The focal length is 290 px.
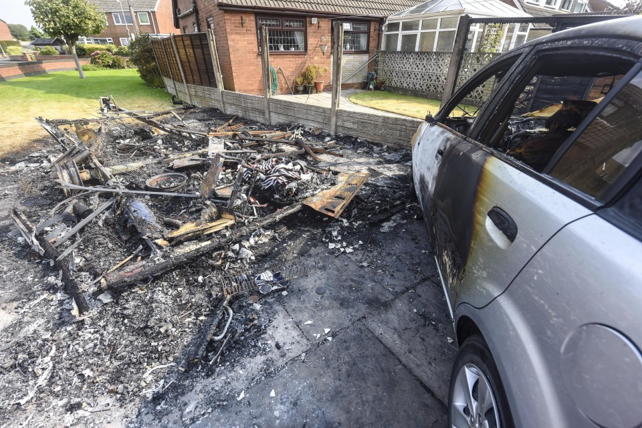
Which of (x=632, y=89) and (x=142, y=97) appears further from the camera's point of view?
(x=142, y=97)

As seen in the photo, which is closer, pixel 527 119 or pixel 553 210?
pixel 553 210

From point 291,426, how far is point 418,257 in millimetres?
2197

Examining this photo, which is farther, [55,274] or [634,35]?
[55,274]

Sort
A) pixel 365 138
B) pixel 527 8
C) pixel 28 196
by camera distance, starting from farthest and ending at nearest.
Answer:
pixel 527 8 → pixel 365 138 → pixel 28 196

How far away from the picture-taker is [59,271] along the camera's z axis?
127 inches

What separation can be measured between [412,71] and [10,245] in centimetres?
1363

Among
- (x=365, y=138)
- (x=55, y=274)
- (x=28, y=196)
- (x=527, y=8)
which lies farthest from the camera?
(x=527, y=8)

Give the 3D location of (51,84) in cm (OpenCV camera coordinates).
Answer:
(-1670, -803, 1780)

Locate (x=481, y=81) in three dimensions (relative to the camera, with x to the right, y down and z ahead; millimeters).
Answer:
(1490, -1223, 2656)

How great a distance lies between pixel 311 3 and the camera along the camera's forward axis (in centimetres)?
1223

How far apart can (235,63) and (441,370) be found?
1250 cm

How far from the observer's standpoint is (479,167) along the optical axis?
170cm

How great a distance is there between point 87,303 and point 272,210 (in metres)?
2.35

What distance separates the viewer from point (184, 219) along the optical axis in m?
4.00

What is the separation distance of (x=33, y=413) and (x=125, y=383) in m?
0.55

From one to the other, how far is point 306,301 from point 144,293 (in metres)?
1.64

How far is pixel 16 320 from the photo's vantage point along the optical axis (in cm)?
267

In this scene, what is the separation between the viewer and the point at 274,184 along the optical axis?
14.5 ft

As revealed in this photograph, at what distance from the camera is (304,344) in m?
2.39

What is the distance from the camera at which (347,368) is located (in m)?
2.20

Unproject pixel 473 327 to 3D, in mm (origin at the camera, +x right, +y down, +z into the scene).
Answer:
(826, 613, 1551)

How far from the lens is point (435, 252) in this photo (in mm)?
2416
